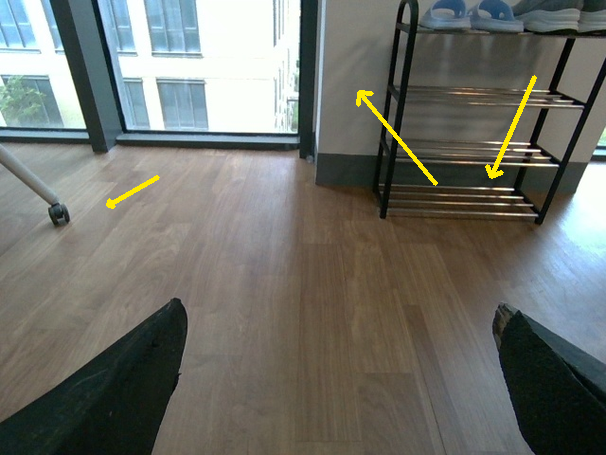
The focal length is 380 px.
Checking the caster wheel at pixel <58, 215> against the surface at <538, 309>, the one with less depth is the surface at <538, 309>.
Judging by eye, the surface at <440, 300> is 83.3cm from the camera.
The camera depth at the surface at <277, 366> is 68.9cm.
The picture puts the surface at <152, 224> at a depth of 109.7cm.
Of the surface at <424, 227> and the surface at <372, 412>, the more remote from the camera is the surface at <424, 227>.
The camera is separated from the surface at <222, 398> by 63.7cm.
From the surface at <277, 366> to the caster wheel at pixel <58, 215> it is 83.0cm.
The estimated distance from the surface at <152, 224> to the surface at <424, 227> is 79.0cm.
